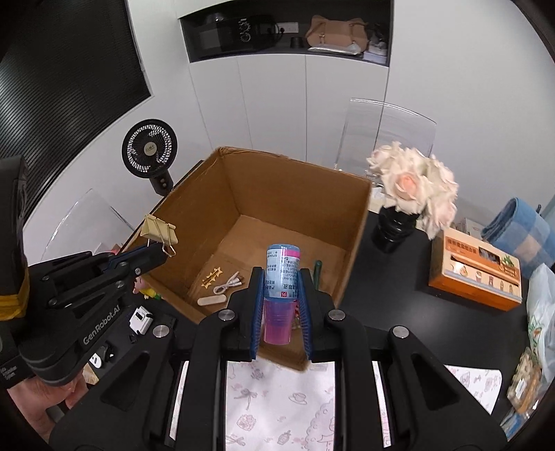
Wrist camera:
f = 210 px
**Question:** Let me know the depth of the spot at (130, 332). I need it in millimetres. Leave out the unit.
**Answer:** 372

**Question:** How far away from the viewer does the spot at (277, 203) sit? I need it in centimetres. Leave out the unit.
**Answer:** 45

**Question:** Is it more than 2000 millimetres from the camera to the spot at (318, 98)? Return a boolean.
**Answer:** false

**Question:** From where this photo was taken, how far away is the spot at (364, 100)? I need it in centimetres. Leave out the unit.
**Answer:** 78

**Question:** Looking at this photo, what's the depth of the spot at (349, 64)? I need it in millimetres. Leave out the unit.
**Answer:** 800

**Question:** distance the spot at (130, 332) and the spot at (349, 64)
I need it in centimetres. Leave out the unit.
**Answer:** 133

